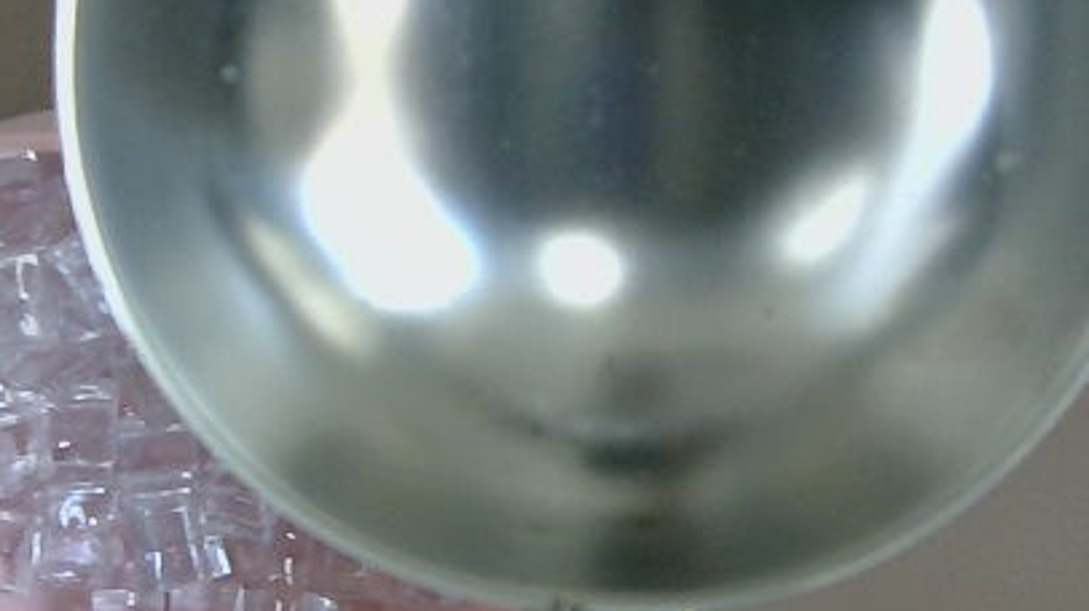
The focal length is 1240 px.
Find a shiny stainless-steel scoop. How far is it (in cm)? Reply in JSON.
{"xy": [628, 151], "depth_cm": 12.2}
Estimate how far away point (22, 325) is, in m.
0.30
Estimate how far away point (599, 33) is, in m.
0.12
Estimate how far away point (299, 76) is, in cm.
12.0
